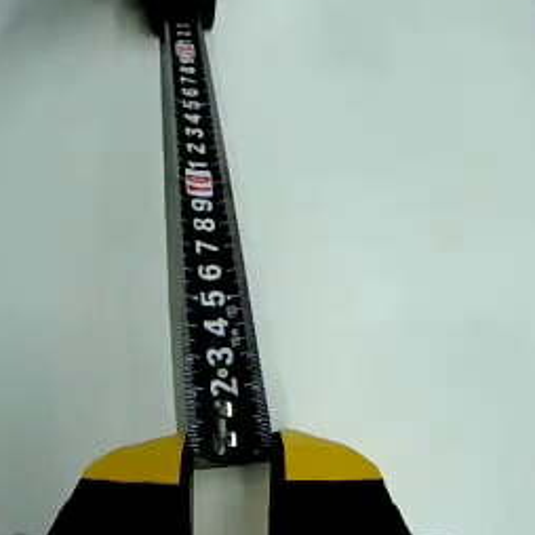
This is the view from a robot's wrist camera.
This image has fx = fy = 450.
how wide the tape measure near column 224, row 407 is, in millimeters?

approximately 26 mm

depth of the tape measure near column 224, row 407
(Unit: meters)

approximately 0.121 m

